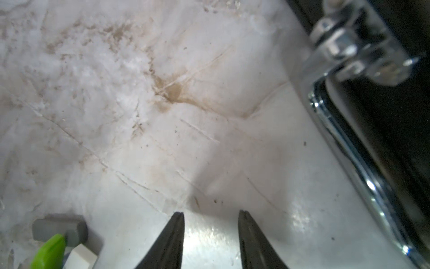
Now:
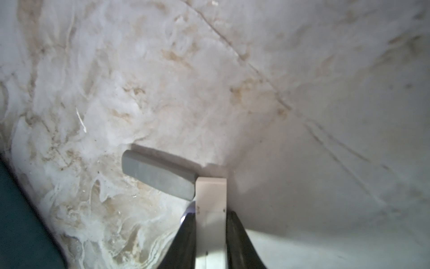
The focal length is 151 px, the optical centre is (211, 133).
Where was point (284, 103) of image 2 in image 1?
[104, 164]
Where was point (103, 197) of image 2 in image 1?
[16, 265]
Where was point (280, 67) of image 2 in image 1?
[97, 145]
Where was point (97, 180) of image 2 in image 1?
[11, 249]
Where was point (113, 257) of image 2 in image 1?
out of view
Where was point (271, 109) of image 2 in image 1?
[99, 169]
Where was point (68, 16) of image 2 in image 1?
out of view
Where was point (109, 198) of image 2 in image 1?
[20, 264]
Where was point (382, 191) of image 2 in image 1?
[162, 207]
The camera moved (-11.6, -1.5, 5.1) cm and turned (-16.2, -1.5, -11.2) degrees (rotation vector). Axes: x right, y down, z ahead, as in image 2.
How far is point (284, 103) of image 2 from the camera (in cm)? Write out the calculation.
In image 1: (104, 164)
Lens distortion: small
Without the rotation = (104, 164) rotated by (16.2, 1.5, 11.2) degrees = (110, 100)
Parallax in x = 110 − 284 = -174 px
Pixels from centre = 110 − 211 = -101 px
Depth = (focal length × move right − pixels from centre × move ahead) / parallax = (151 × (-11.6) − (-101) × 5.1) / (-174) = (-1751.6 − (-515.1)) / (-174) = -1236.5 / (-174) = 7.1 cm
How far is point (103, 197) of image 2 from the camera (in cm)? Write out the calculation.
In image 1: (16, 265)
Lens distortion: small, but non-square pixels can throw off triangulation
Depth by eye ≈ 13.0 cm
